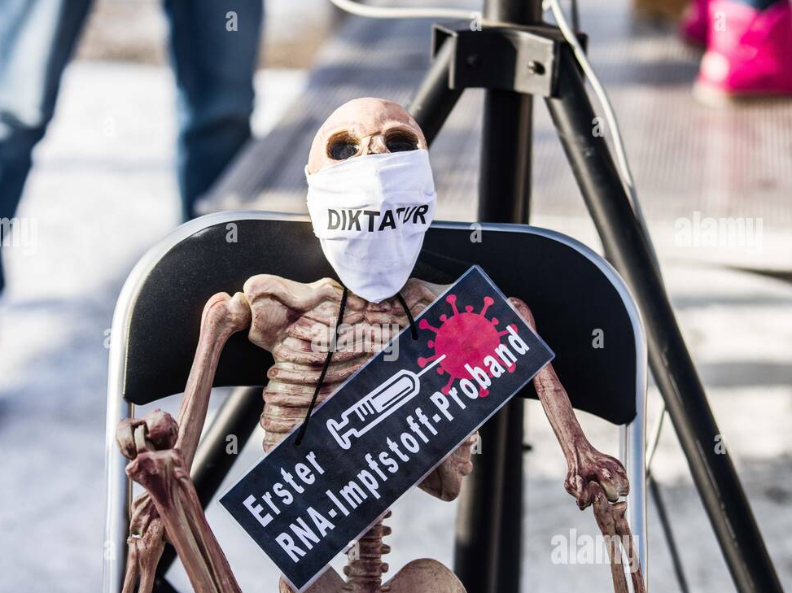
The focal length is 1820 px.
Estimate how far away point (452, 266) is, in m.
1.581
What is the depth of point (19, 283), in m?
3.284
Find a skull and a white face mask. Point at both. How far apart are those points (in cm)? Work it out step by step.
Skull: at (364, 132), depth ≈ 150.0 cm
White face mask: at (373, 218), depth ≈ 149.2 cm
Gap in the image plane ≈ 7.2 cm
Depth gap = 150.0 − 149.2 = 0.8 cm
Total distance = √(gap in the image plane² + depth gap²) = √(7.2² + 0.8²) = 7.2 cm
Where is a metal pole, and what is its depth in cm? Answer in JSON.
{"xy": [679, 381], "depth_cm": 170.7}
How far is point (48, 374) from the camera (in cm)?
296.0
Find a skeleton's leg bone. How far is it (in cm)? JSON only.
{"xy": [199, 559], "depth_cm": 140.5}
